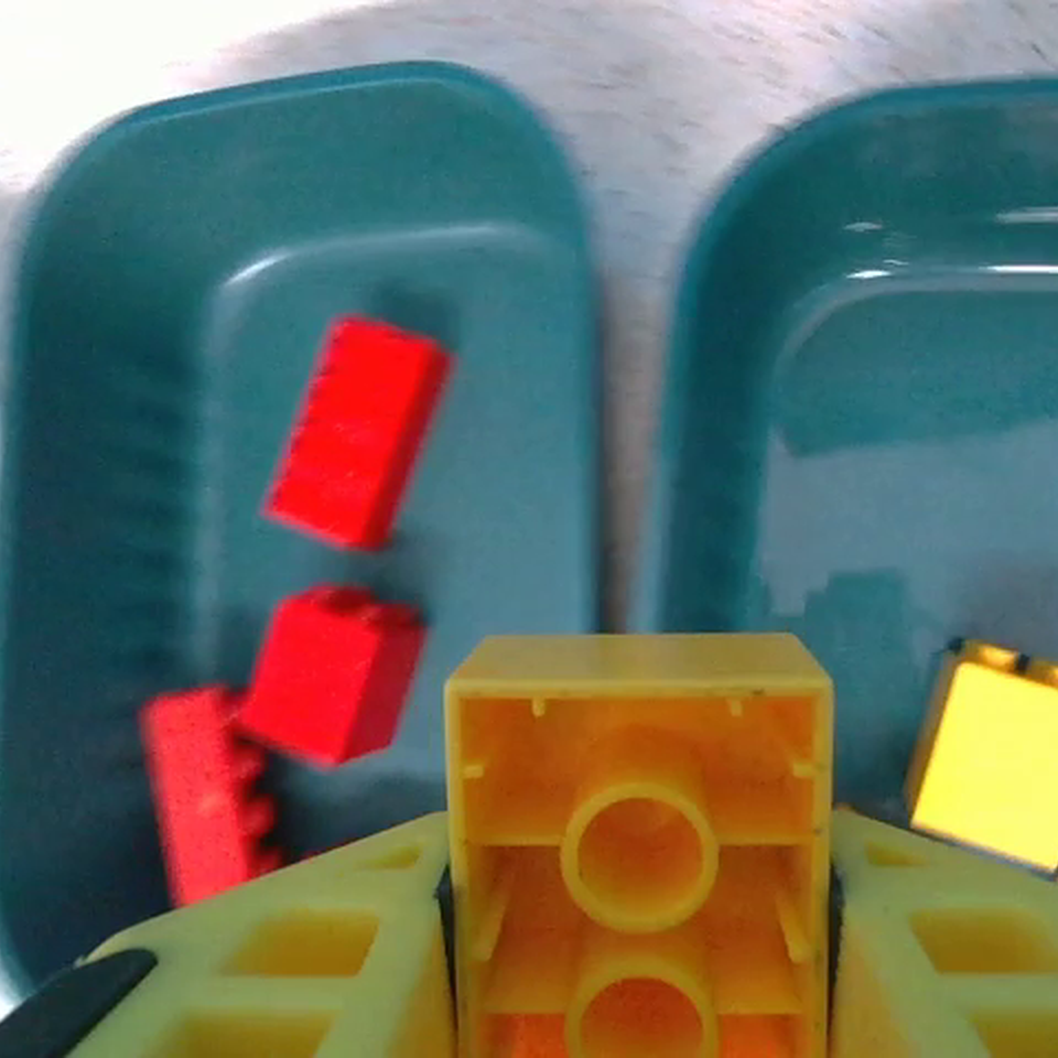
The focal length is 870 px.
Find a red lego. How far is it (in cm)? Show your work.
Location: (373, 395)
Opposite edges: (319, 537), (398, 331)
Size in pixels = √((398 − 319)² + (537 − 331)²) = 221 px
True size ≈ 6.4 cm
Distance from the camera = focal length × true size / size in pixels = 870 × 6.4 / 221 = 25.2 cm
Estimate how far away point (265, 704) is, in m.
0.236
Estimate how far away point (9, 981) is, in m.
0.213
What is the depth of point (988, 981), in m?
0.058
